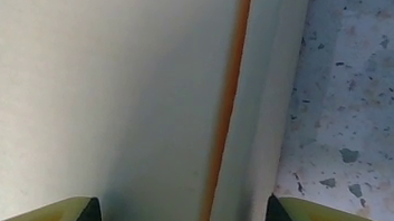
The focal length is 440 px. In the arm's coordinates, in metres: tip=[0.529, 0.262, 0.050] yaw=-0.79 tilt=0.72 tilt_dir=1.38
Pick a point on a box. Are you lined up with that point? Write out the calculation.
Box: at (41, 30)
Where the gripper would land if lowered straight down: (183, 219)
Offset right in the image: about -0.034 m
Offset up in the image: about 0.042 m
Image right, in the arm's axes = (cos(yaw), sin(yaw)) = (cos(-0.79), sin(-0.79)) = (0.704, -0.710)
Image up, in the arm's axes = (-sin(yaw), cos(yaw)) = (0.710, 0.704)
Move = offset right * image right + offset up * image up = -0.034 * (0.704, -0.710) + 0.042 * (0.710, 0.704) = (0.006, 0.054) m
New position = tip + move = (0.529, 0.262) + (0.006, 0.054) = (0.535, 0.316) m
Distance to move = sqrt(0.006^2 + 0.054^2) = 0.054 m
Lined up (within 0.02 m)? 0.054 >= 0.02, so no
